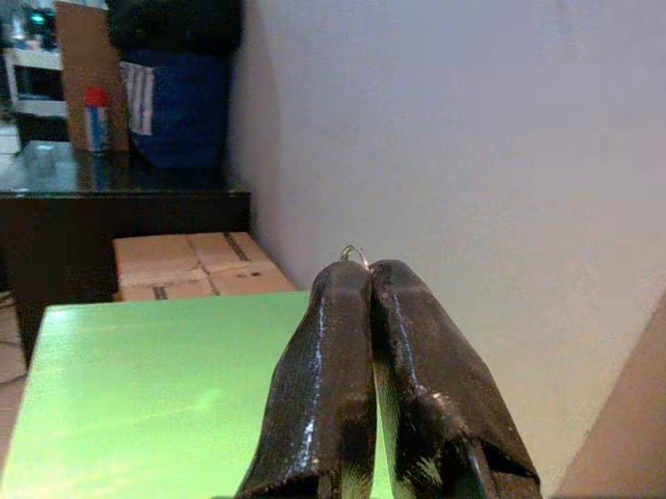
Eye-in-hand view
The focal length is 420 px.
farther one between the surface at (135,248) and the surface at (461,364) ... surface at (135,248)
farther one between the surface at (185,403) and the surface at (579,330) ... surface at (185,403)
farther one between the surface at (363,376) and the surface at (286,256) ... surface at (286,256)
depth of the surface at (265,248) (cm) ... 101.8
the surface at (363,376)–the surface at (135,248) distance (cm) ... 95.4
